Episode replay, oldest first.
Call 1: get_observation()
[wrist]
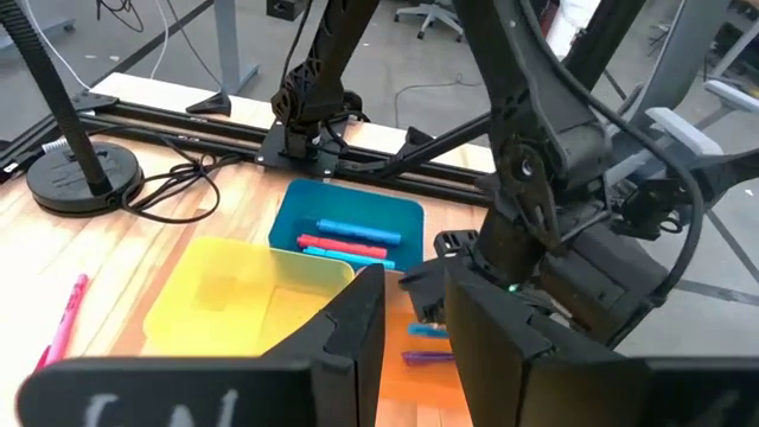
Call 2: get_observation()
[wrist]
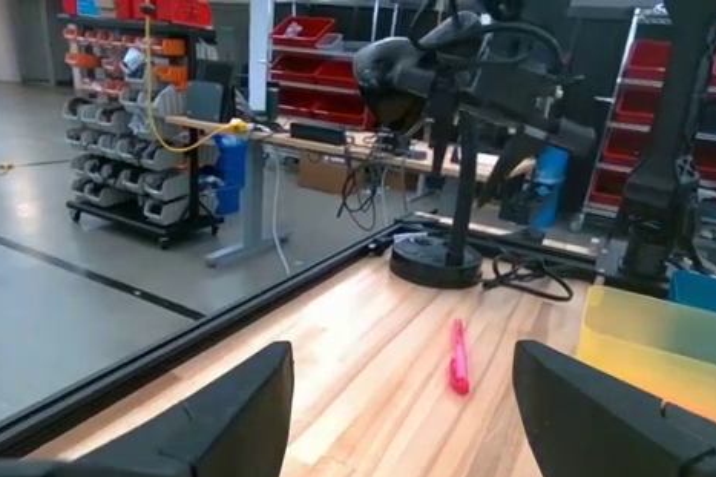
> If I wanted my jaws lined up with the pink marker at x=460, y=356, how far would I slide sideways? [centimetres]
7.9 cm to the right
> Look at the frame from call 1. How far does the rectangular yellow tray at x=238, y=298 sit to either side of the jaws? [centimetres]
18.2 cm to the left
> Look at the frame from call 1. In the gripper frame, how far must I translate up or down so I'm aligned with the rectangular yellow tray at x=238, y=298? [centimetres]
19.1 cm down
